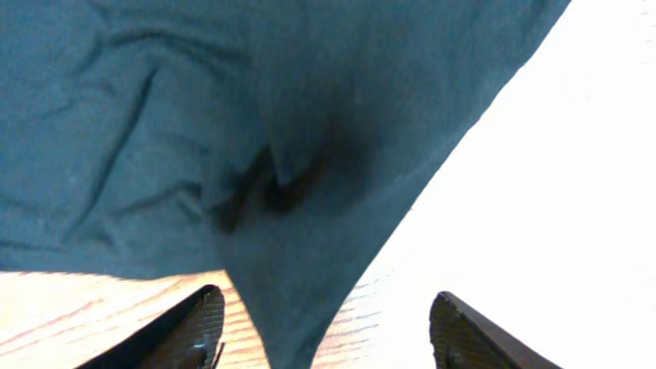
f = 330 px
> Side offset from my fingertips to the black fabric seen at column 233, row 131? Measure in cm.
4.7 cm left, roughly.
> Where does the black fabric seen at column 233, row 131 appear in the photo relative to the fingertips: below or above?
The black fabric seen at column 233, row 131 appears above the fingertips in the photo.
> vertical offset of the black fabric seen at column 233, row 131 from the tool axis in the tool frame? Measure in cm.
It's 2.4 cm up.
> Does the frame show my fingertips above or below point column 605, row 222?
In the frame, the fingertips are below point column 605, row 222.
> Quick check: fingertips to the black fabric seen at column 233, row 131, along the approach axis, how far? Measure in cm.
That'd be 8.8 cm.
